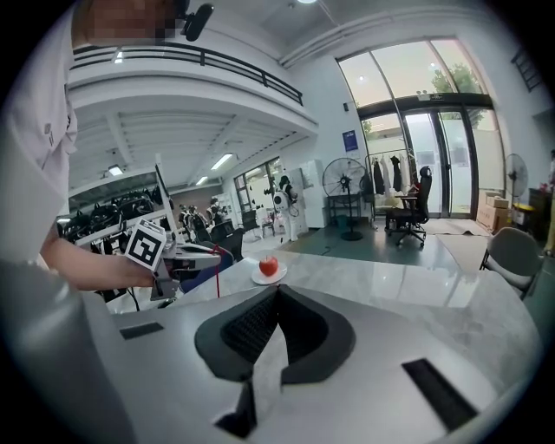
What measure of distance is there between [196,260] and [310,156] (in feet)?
11.99

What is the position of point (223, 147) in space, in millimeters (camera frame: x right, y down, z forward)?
(-1451, -1930, 3011)

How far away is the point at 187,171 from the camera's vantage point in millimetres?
3773

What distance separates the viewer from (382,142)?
221.0 cm

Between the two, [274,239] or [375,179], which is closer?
[375,179]

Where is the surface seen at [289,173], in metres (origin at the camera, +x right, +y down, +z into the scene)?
(0.265, -1.244, 3.281)

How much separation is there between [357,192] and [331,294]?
2931 millimetres

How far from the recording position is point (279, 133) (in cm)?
303.3

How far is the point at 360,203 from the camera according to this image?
109.98 inches

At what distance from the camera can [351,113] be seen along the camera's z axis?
2.24 metres

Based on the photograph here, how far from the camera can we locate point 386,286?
0.31 m

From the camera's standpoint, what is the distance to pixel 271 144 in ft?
12.17

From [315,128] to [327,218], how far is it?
2.27 metres

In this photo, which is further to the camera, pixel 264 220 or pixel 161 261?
pixel 264 220

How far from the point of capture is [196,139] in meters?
2.25

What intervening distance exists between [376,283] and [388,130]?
347.6cm

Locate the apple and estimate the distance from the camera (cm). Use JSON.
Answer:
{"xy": [269, 264], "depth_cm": 50.6}

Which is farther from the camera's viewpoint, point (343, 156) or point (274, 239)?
point (274, 239)

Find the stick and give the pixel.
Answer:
(217, 275)
